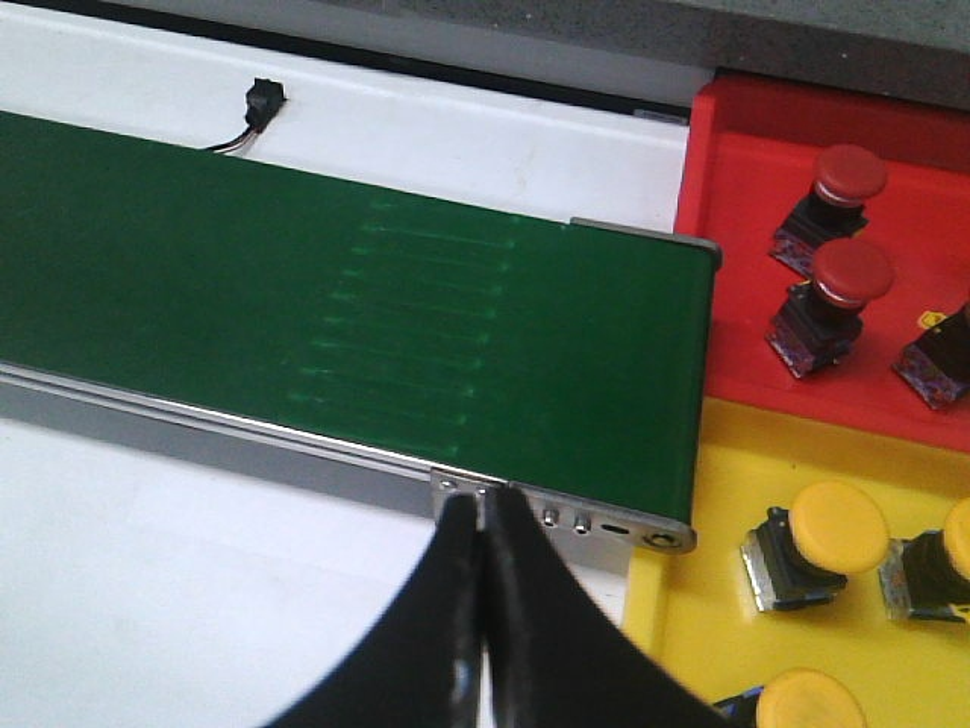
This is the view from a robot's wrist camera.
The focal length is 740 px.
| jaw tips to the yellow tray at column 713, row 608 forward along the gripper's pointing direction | 18.9 centimetres |
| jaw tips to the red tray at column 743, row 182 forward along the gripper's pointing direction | 40.8 centimetres |
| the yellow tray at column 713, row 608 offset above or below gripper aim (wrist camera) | down by 16.7 centimetres |
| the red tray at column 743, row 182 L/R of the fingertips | right |
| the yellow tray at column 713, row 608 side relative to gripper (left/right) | right |
